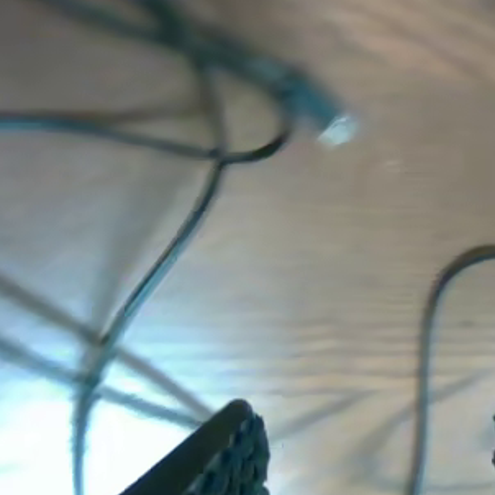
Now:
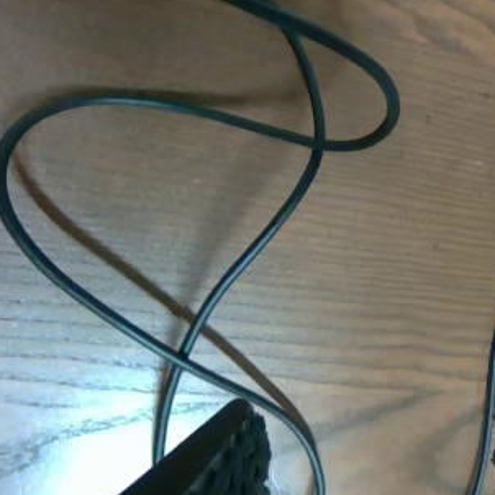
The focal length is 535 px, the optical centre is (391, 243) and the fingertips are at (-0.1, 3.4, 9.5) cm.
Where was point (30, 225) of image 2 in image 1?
out of view
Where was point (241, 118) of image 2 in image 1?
[138, 135]
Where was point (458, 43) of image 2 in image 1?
[362, 45]
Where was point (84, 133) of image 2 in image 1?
out of view
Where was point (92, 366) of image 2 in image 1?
out of view
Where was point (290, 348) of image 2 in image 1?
[213, 363]
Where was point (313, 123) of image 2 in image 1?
[215, 135]
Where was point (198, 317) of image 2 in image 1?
[110, 341]
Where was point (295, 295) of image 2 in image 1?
[214, 310]
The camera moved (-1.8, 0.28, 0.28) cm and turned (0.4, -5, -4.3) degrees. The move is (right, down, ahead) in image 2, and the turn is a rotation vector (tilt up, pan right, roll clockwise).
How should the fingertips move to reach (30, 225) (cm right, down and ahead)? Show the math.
Match in image 1: out of view, so can't triangulate
Depth by eye ≈ 20.3 cm
Right of the camera ≈ -13.9 cm
Down from the camera ≈ -0.7 cm
From the fingertips = (right, down, depth) - fingertips = (-13.9, -0.7, 20.3) - (-0.1, 3.4, 9.5) = (-13.8, -4.1, 10.8) cm
Between the fingers? no
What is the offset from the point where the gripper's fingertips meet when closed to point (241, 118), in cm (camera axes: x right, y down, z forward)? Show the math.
Match in image 1: (138, 135)
Lens distortion: small
Corrected for the turn = (138, 135) rotated by (-0.4, 5, 4.3) degrees = (201, 126)
Parallax in x = 201 - 241 = -40 px
Pixels from centre = 201 - 391 = -190 px
Depth = (focal length * move right - pixels from centre * move ahead) / parallax = (535 * (-1.8) - (-190) * 0.28) / (-40) = (-963 - (-53.2)) / (-40) = -909.8 / (-40) = 22.7 cm
Right of the camera = (x - centre x) * depth / focal length = (241 - 391) * 22.7 / 535 = -6.4 cm
Down from the camera = (y - centre y) * depth / focal length = (118 - 243) * 22.7 / 535 = -5.3 cm
From the fingertips = (right, down, depth) - fingertips = (-6.4, -5.3, 22.7) - (-0.1, 3.4, 9.5) = (-6.3, -8.7, 13.2) cm
Between the fingers? no
